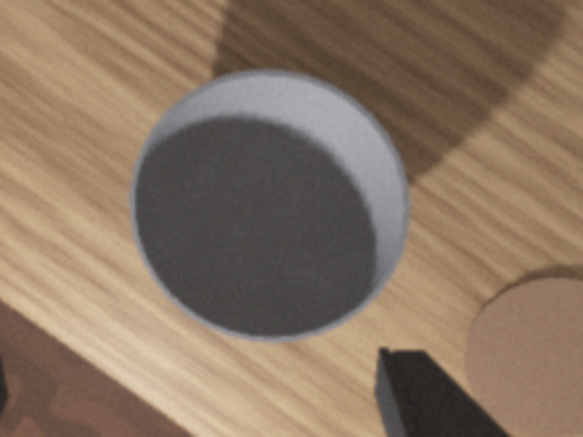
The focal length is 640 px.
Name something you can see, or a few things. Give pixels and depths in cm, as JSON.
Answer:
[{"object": "coaster", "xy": [555, 356], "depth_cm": 38.5}, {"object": "bowl", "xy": [268, 205], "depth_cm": 36.8}]

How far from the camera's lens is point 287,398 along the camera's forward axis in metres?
0.403

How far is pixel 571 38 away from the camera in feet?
1.125

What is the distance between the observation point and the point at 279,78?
30.8cm

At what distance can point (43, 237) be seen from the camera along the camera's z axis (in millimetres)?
382

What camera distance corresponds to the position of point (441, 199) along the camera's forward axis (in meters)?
0.368

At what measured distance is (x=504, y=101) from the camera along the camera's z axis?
13.88 inches

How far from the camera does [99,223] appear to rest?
0.378 meters
